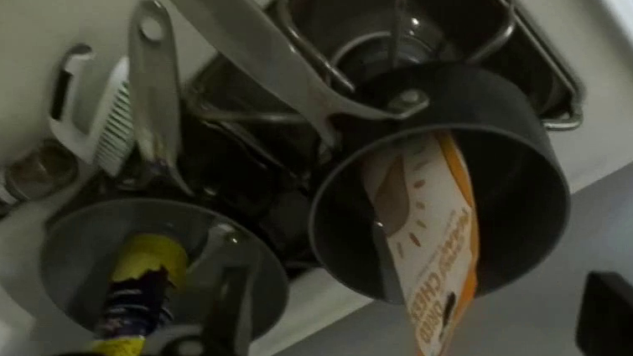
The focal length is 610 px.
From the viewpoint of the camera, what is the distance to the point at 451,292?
360 millimetres

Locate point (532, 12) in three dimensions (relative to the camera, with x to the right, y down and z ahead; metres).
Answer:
(0.147, -0.112, 0.436)

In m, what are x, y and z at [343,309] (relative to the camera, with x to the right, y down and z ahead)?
(0.028, 0.139, 0.640)

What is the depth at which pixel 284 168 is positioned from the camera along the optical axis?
1.649ft

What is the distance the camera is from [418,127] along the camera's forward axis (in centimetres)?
35.6

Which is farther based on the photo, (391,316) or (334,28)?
(391,316)

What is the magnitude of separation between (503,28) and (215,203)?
0.238 metres

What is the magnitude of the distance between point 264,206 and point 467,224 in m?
0.179

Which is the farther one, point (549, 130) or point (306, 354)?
point (306, 354)

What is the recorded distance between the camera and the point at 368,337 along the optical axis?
62.9cm

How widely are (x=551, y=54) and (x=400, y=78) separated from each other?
0.433 feet

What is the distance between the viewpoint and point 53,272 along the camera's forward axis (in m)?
0.500

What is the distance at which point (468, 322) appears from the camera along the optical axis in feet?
1.822

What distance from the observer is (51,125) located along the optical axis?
0.476m

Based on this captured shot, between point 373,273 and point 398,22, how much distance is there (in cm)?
17.9

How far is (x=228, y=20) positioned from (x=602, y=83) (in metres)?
0.307

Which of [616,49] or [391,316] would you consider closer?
[616,49]

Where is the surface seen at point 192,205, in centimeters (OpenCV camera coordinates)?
(-9.1, 2.0, 44.7)

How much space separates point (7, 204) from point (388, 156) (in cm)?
32.4

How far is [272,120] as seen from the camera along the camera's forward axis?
0.472 m

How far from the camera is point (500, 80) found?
0.398 m
